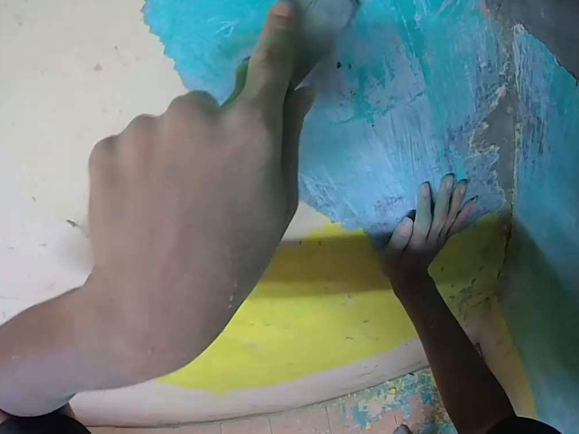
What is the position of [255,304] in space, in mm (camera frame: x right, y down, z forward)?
(-47, 129, 507)

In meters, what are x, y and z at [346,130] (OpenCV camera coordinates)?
(0.048, -0.069, 0.278)

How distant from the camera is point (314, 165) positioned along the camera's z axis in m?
0.304

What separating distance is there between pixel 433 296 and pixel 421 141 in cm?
22.7

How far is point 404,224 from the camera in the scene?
1.263 ft

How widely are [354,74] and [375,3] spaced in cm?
5.7

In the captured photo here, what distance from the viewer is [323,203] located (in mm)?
349

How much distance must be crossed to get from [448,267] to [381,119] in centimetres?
37.0

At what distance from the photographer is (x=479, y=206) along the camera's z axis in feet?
1.361

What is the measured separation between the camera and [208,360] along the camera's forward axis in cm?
70.0

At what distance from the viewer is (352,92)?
251mm

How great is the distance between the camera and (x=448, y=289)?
630 mm

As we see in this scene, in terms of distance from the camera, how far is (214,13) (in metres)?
0.184

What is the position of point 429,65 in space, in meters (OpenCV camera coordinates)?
(0.114, -0.113, 0.241)

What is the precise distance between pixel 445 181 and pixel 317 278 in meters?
0.216

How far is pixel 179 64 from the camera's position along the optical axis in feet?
0.670
